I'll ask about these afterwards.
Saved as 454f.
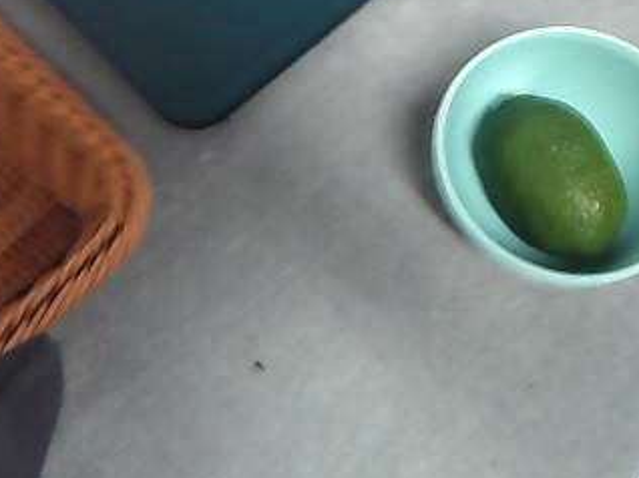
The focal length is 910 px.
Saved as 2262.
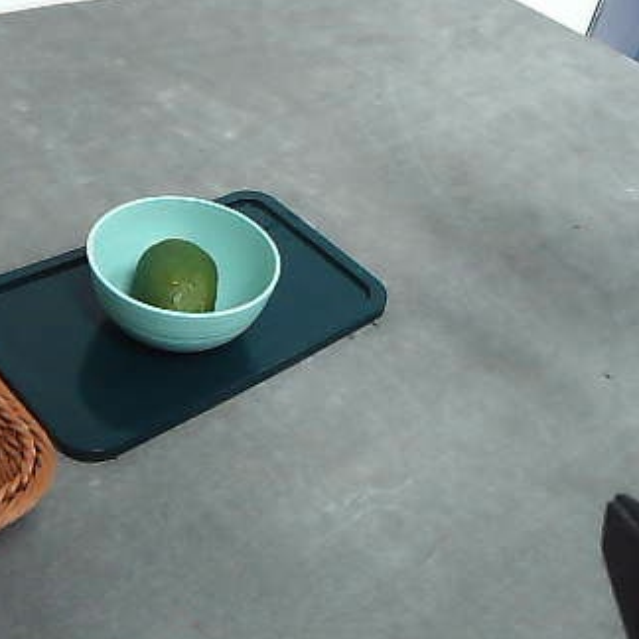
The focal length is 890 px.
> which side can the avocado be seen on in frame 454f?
right
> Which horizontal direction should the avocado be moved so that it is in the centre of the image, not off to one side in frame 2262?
right
